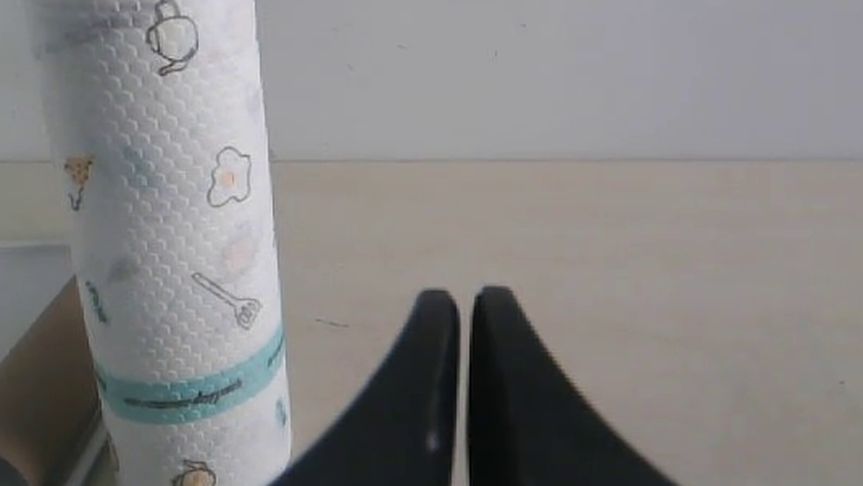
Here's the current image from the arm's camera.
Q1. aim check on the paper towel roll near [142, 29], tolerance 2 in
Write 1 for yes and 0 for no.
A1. 0

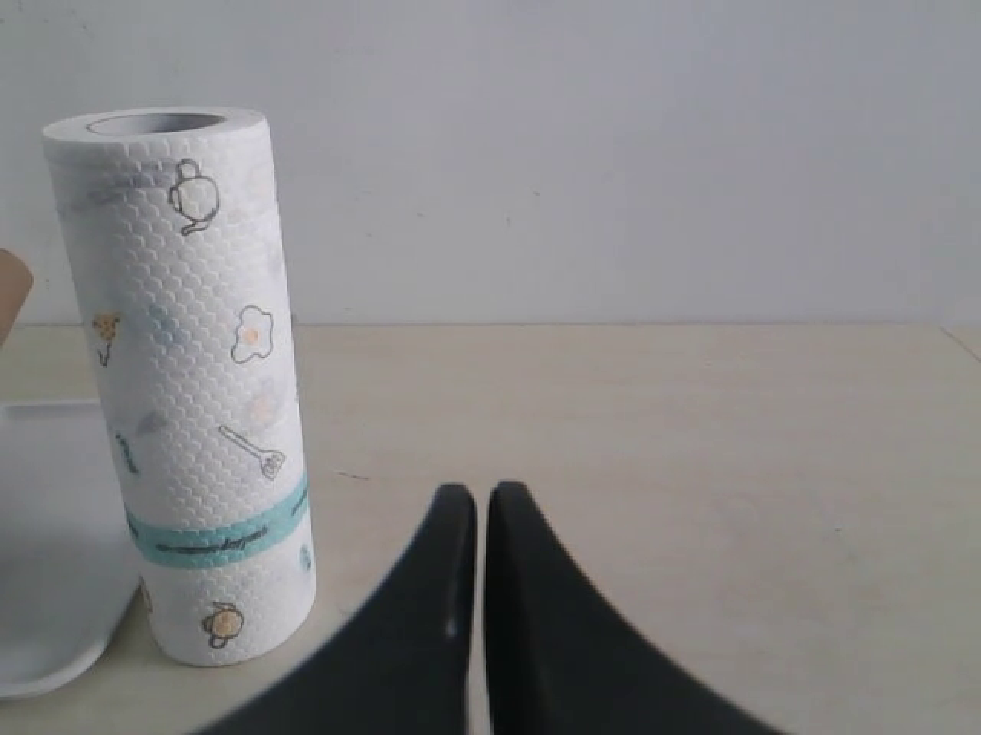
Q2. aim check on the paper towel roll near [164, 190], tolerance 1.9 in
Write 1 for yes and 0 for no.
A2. 0

